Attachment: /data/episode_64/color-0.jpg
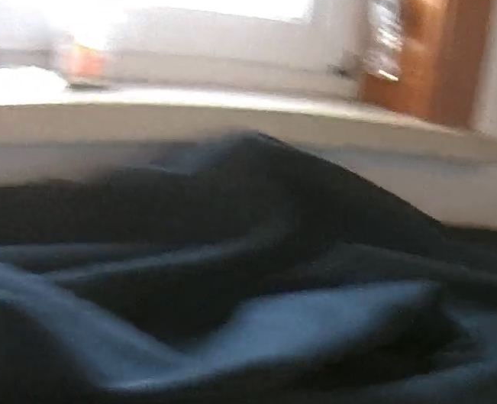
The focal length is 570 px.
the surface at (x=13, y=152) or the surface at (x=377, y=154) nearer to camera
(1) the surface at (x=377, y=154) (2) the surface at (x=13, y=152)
(2) the surface at (x=13, y=152)
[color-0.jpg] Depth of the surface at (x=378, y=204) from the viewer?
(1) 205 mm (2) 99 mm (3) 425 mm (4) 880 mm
(3) 425 mm
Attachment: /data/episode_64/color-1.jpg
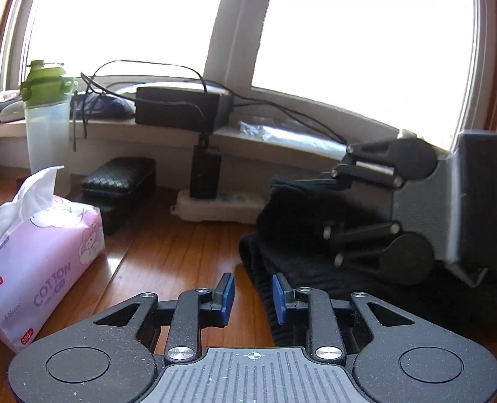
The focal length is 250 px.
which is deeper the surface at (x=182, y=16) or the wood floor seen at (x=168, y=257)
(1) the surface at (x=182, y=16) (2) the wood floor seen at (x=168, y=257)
(1) the surface at (x=182, y=16)
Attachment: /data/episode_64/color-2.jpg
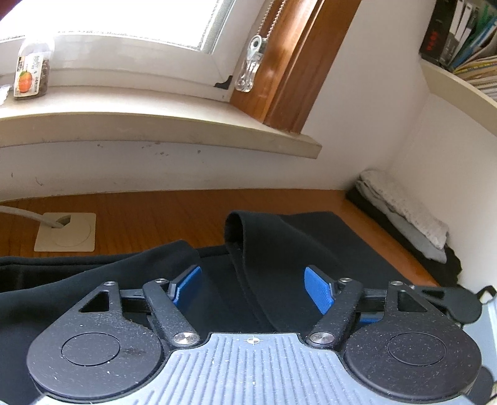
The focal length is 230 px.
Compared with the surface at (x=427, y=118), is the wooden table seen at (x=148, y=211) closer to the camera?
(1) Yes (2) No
(1) Yes
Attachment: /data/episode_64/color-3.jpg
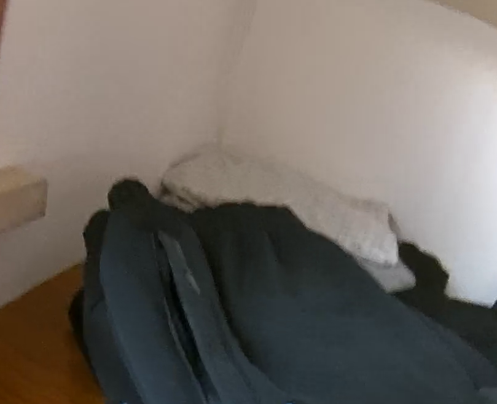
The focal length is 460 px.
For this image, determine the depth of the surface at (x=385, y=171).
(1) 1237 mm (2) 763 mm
(2) 763 mm
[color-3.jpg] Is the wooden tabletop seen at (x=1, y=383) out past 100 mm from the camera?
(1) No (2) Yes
(2) Yes
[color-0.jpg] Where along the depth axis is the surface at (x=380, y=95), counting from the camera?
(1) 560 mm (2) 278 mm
(1) 560 mm
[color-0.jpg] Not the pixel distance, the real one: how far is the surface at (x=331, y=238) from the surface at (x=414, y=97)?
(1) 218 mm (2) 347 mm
(1) 218 mm
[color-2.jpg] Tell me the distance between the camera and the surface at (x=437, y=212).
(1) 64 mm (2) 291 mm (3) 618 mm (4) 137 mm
(3) 618 mm
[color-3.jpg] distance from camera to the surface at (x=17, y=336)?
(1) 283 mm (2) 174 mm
(1) 283 mm
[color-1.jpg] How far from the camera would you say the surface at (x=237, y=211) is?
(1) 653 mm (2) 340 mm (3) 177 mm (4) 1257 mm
(2) 340 mm
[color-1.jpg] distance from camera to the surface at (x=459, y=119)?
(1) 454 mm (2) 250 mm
(1) 454 mm
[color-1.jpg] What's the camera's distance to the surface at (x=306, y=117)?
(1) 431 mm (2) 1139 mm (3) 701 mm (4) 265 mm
(1) 431 mm
